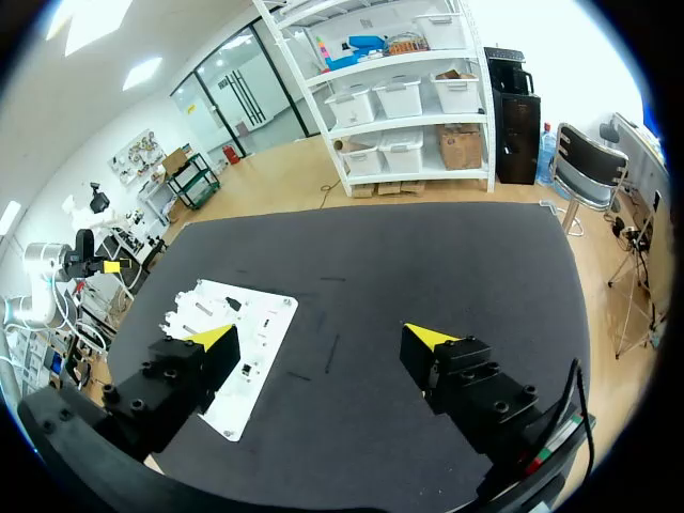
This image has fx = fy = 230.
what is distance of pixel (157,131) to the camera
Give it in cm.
about 264.4 cm
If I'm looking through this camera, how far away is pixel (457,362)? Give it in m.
about 0.065 m
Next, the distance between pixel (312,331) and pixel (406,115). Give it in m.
about 1.282 m
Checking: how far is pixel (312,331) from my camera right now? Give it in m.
about 0.315 m
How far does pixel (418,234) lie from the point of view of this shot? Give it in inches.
about 14.2 in
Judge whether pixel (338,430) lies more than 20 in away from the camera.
no
